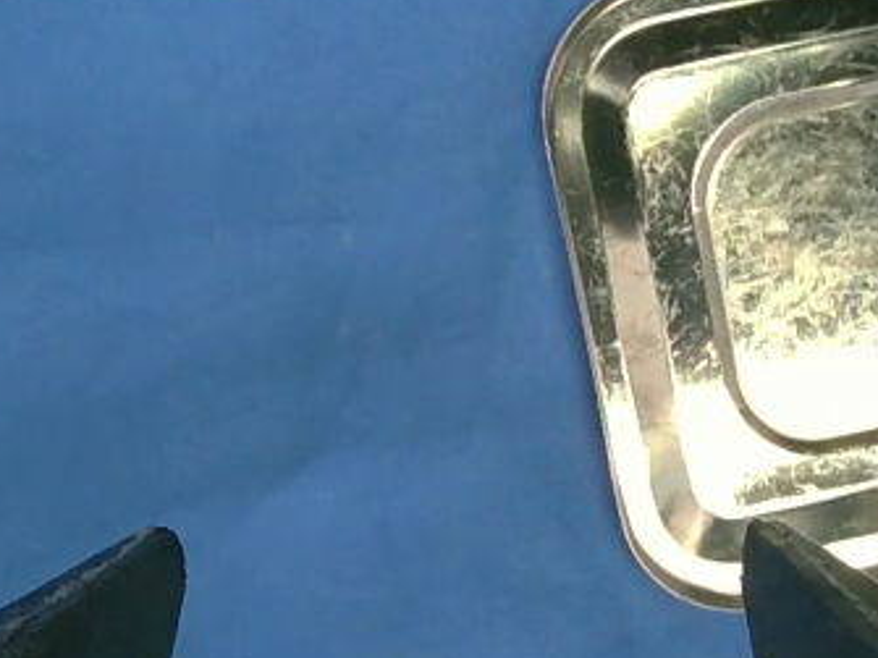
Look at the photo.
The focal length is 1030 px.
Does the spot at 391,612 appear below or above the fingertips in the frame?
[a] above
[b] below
b
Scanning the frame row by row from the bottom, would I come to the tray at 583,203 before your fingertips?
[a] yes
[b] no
b
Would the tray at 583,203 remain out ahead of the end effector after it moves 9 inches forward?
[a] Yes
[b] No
b
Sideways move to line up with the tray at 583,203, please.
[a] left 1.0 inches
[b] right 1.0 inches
b
